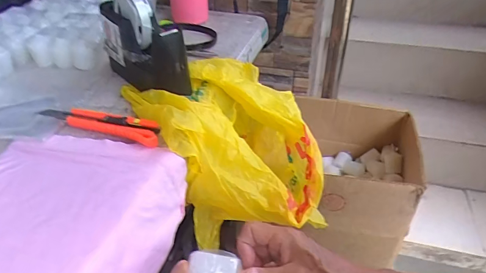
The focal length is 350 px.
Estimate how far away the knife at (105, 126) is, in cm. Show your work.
Edge pixels: (37, 112), (158, 144)
Real size parallel to the image plane ~ 16.0 cm
Size in the image = sqrt((158 - 37)**2 + (144 - 112)**2) = 125 px
Distance from the camera = focal length * real size / size in the image = 350 * 16.0 / 125 = 44.8 cm
